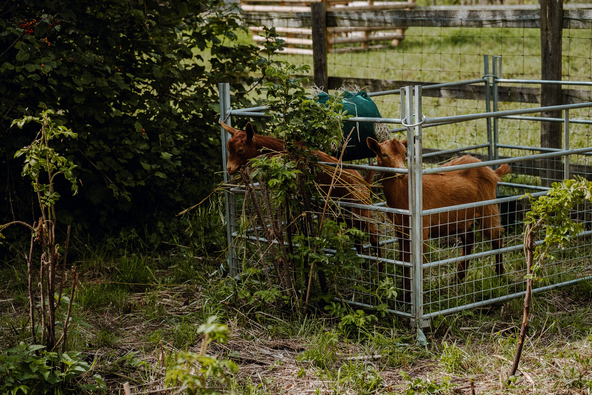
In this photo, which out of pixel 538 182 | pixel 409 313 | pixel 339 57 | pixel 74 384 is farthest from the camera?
pixel 339 57

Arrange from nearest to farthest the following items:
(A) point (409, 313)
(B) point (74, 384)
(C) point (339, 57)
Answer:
(B) point (74, 384) < (A) point (409, 313) < (C) point (339, 57)

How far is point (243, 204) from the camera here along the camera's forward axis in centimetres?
419

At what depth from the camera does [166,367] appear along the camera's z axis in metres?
3.38

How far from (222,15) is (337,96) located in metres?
2.80

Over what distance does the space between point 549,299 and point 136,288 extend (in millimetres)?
3351

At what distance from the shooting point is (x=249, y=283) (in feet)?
14.8

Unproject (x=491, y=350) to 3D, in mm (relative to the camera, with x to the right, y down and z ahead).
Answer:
(1271, 989, 3686)

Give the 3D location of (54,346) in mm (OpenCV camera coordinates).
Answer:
(-1379, 850, 3248)

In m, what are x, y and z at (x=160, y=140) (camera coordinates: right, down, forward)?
(-1.32, -0.56, 5.54)

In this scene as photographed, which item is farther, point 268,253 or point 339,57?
point 339,57

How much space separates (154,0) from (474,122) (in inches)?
248

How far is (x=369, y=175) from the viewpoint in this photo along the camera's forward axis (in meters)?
4.51

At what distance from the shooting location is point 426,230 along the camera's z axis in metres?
4.17

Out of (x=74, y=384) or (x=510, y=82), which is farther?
(x=510, y=82)

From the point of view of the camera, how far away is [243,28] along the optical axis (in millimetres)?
6316

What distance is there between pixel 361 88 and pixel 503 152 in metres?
2.90

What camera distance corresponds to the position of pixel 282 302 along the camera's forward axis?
4.24 metres

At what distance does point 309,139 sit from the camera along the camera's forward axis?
12.6ft

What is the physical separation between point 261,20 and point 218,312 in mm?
5764

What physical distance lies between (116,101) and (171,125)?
586 mm

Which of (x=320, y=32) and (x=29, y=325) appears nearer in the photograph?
(x=29, y=325)

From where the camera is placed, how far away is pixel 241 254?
483 cm
